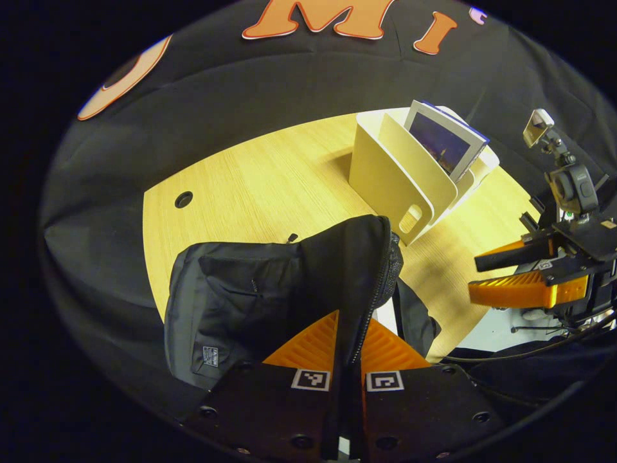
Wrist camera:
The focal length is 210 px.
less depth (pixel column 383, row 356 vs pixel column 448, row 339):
pixel column 383, row 356
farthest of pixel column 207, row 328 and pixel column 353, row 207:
pixel column 353, row 207
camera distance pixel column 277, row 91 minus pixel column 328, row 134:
-5 inches
